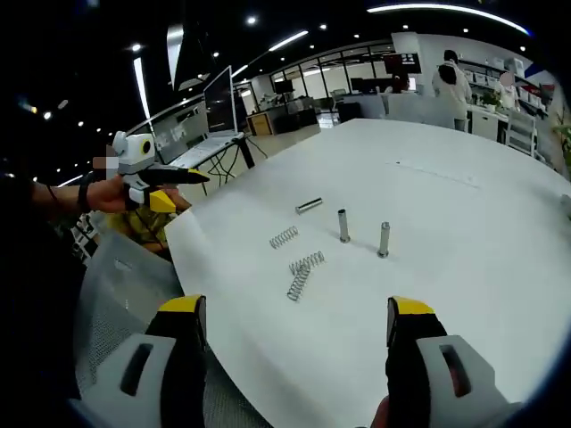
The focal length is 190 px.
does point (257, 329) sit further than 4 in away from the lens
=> Yes
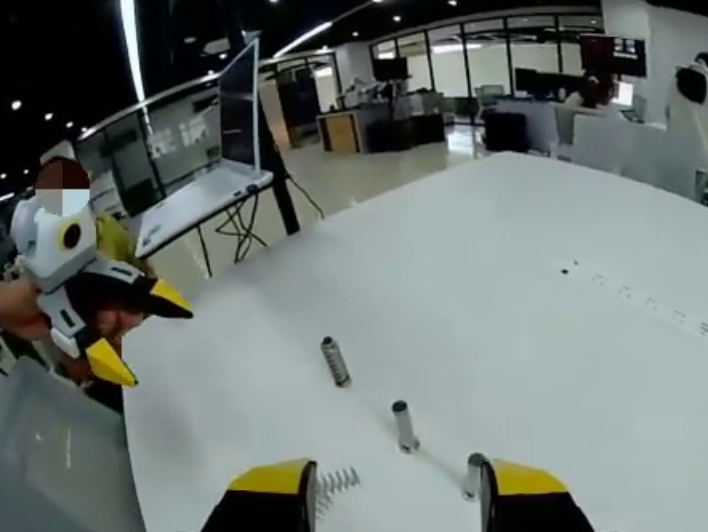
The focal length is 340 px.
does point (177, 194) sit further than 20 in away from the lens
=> Yes
